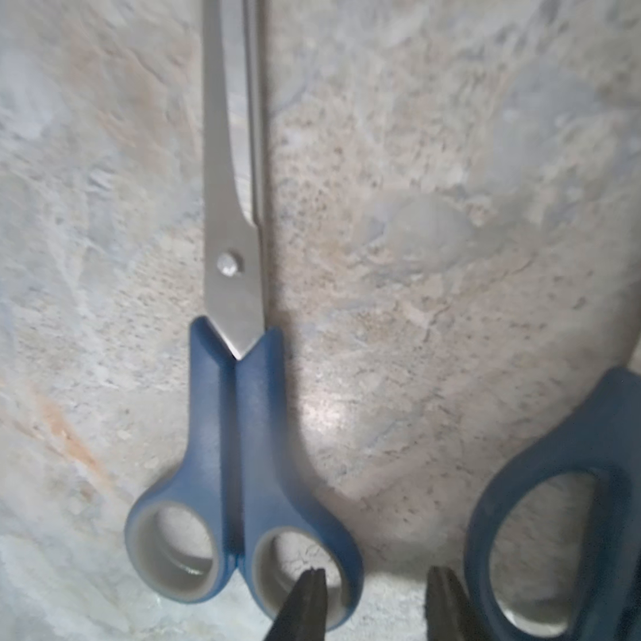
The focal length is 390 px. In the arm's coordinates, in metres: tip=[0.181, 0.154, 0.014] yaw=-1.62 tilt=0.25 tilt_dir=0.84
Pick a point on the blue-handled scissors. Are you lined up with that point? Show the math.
Blue-handled scissors: at (237, 484)
Where the gripper would land: (386, 557)
Offset right in the image ≈ -0.037 m
Offset up in the image ≈ 0.020 m
Image right, in the arm's axes = (cos(yaw), sin(yaw)) = (cos(-1.62), sin(-1.62)) = (-0.049, -0.999)
Image up, in the arm's axes = (-sin(yaw), cos(yaw)) = (0.999, -0.049)
Move = offset right × image right + offset up × image up = -0.037 × (-0.049, -0.999) + 0.020 × (0.999, -0.049) = (0.022, 0.036) m
Target = tip + move = (0.181, 0.154) + (0.022, 0.036) = (0.203, 0.190) m
Length of the move = √(0.022² + 0.036²) = 0.042 m
Lined up (within 0.02 m)? 0.042 ≥ 0.02, so no
